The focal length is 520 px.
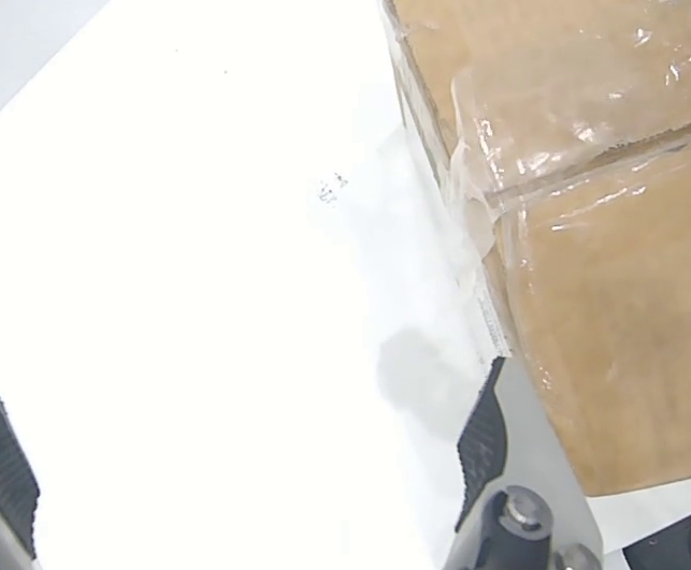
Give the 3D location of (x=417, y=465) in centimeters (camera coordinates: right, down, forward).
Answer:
(5.2, 13.0, 37.6)

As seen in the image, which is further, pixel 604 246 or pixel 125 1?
pixel 125 1

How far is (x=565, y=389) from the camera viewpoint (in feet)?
0.67

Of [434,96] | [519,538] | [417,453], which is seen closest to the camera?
[519,538]

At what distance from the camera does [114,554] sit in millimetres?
400

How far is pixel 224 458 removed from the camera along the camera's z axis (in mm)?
398

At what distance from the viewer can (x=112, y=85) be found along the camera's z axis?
0.45 meters

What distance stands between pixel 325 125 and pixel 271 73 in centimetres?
6.6

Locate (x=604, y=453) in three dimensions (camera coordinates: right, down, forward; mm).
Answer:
(95, 63, 204)

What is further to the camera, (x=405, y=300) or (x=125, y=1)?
(x=125, y=1)

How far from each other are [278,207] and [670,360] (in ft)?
0.94

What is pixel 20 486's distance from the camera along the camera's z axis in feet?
0.31

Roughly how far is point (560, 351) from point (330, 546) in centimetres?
26.1

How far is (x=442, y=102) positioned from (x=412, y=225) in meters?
0.17

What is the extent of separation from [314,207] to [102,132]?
214 millimetres

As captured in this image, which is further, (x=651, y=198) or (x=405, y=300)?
(x=405, y=300)

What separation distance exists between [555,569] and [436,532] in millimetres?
313

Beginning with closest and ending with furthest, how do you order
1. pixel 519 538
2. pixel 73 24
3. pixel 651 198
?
1. pixel 519 538
2. pixel 651 198
3. pixel 73 24

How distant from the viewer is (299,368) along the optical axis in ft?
1.31

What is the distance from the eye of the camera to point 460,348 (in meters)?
0.38

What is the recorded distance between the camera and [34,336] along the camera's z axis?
43.6cm

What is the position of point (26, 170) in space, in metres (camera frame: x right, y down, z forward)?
(-0.306, -0.115, 0.456)

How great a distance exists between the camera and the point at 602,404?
0.20 metres
